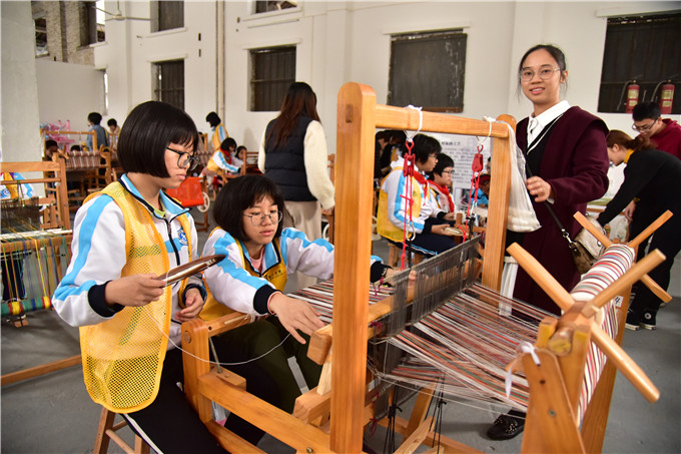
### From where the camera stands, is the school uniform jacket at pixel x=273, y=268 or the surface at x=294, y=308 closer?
Comparing the school uniform jacket at pixel x=273, y=268 with the surface at x=294, y=308, the nearer to the camera is the surface at x=294, y=308.

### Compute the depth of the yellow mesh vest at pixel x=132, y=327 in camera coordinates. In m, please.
The depth of the yellow mesh vest at pixel x=132, y=327 is 1.59 m.

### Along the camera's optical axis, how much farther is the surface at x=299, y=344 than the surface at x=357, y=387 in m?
The surface at x=299, y=344 is farther from the camera than the surface at x=357, y=387 by 0.66 m.

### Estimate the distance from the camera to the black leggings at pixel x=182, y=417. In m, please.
The z-distance from the camera to the black leggings at pixel x=182, y=417 is 1.60 m.

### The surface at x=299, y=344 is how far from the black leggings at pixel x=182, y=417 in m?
Measured point to point, the black leggings at pixel x=182, y=417 and the surface at x=299, y=344 are 0.48 m apart.

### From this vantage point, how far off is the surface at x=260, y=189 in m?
The surface at x=260, y=189 has a depth from the camera of 1.94 m.

